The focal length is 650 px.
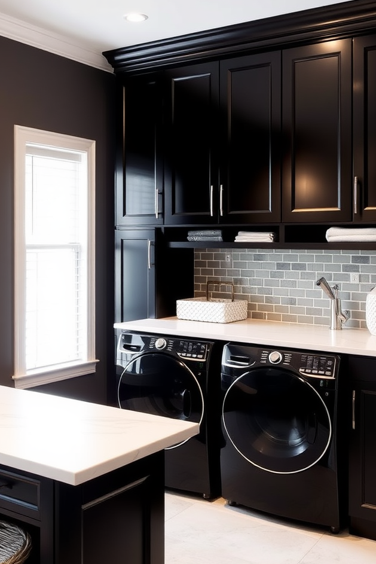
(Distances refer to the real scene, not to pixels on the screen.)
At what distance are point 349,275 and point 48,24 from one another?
2.36 meters

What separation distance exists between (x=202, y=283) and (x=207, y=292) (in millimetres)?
136

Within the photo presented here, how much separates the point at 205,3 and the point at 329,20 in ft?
2.24

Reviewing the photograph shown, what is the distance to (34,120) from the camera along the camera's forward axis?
3.87 metres

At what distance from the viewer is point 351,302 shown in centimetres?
402

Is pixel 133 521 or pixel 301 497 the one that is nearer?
pixel 133 521

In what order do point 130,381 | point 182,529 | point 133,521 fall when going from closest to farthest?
1. point 133,521
2. point 182,529
3. point 130,381

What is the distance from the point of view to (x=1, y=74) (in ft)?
12.0

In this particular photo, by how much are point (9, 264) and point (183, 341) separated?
1130mm

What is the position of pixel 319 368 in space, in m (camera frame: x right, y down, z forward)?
(0.67, 0.45, 3.37)

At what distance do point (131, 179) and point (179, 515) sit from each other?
7.16ft

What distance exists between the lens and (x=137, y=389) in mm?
4016

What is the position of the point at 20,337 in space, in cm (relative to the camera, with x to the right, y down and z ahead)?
(-100, 33, 381)

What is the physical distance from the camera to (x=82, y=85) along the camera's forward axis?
13.9ft

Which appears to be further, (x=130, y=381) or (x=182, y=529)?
(x=130, y=381)

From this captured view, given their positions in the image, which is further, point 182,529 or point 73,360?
point 73,360

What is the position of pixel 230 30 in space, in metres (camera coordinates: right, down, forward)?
(0.25, -1.50, 3.87)

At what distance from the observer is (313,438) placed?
339cm

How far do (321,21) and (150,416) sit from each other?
246 cm

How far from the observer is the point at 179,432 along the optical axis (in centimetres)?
210

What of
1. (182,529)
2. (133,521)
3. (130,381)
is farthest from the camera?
(130,381)

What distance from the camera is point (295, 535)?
341 cm

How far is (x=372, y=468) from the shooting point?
3.30 metres
